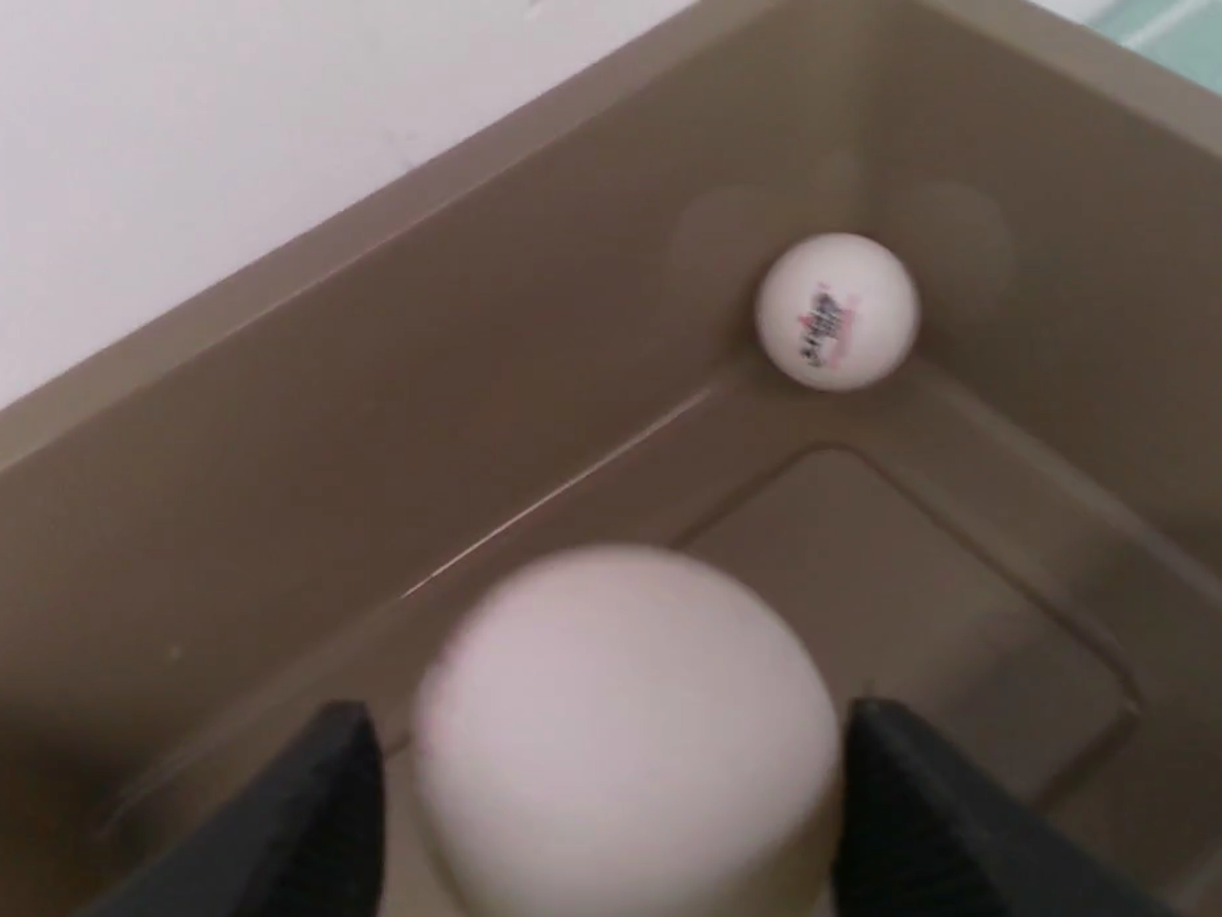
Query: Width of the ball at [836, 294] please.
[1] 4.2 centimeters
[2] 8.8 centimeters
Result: 1
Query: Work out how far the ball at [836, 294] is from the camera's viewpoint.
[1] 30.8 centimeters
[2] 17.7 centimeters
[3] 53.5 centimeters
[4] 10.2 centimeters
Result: 1
